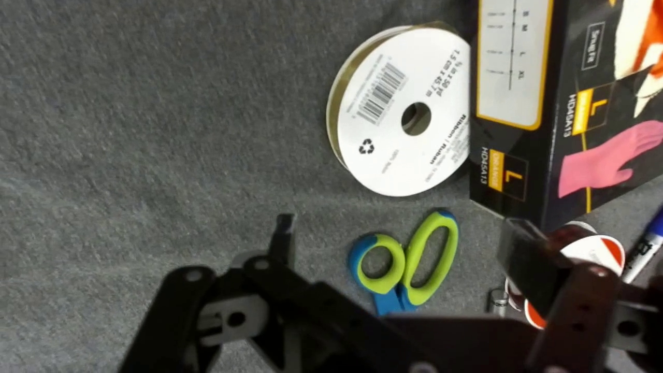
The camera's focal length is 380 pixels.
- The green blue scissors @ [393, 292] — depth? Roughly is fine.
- Somewhere near 29 centimeters.
